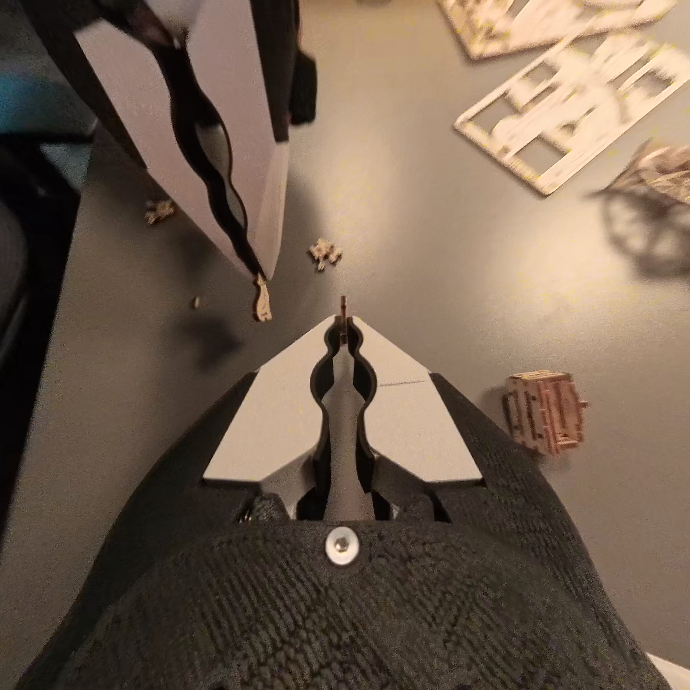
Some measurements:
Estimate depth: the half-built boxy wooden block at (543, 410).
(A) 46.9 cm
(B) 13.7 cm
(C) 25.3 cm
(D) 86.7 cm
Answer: B
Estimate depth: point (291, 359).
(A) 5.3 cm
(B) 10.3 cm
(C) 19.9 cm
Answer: B
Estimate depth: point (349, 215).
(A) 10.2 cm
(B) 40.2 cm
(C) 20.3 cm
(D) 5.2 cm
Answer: C
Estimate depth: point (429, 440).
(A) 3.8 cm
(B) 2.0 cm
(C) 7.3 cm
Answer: C
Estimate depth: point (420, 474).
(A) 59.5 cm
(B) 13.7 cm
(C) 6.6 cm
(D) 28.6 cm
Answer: C
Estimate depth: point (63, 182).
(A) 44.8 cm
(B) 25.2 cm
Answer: A
